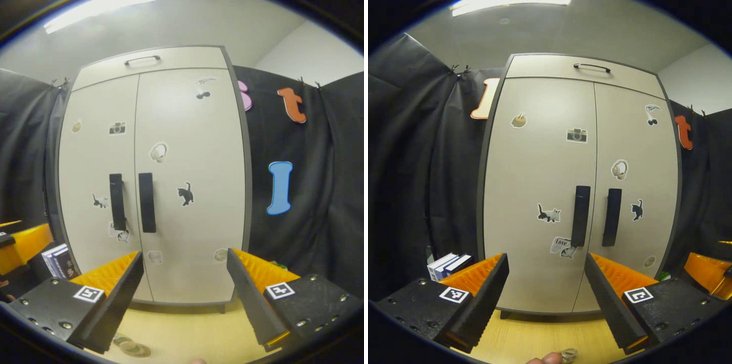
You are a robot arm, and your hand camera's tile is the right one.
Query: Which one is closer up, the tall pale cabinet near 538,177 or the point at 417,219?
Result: tall pale cabinet near 538,177
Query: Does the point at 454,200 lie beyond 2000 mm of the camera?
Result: No
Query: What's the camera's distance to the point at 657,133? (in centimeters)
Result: 34.3
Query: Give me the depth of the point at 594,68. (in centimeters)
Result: 35.5
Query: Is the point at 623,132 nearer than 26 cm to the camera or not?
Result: No
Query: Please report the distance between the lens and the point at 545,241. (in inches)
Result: 12.8
